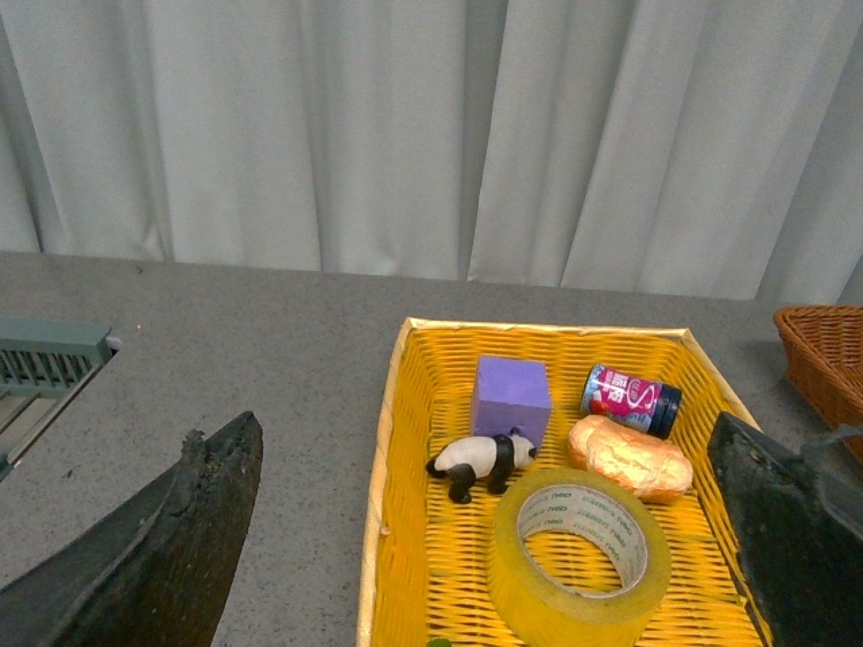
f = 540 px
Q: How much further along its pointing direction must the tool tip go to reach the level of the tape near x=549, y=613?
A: 4.2 inches
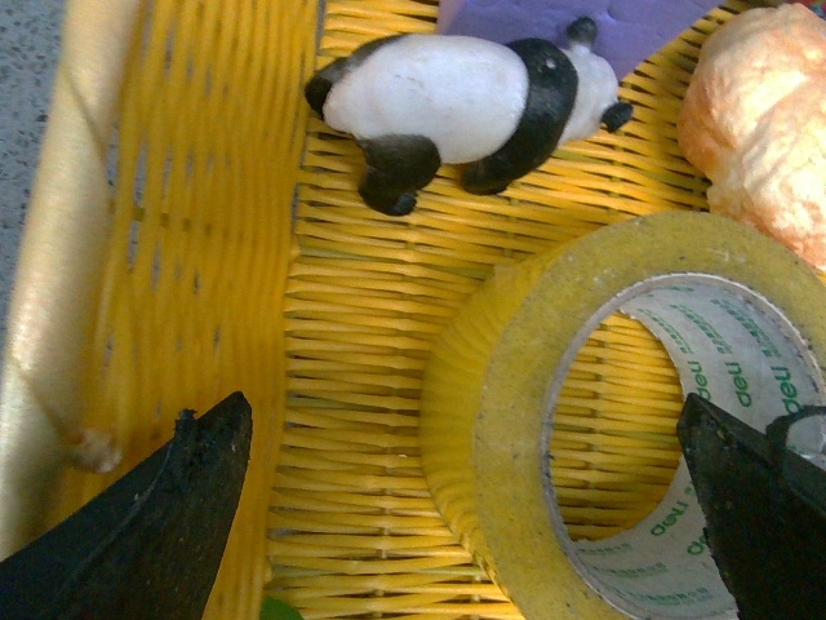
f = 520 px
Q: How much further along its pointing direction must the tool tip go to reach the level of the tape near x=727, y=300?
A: 1.5 inches
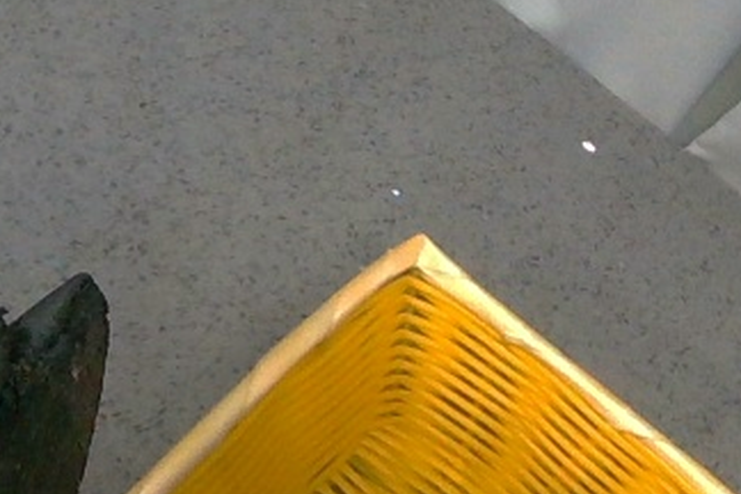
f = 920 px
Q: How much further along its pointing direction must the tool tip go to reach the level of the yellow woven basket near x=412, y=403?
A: 6.7 inches
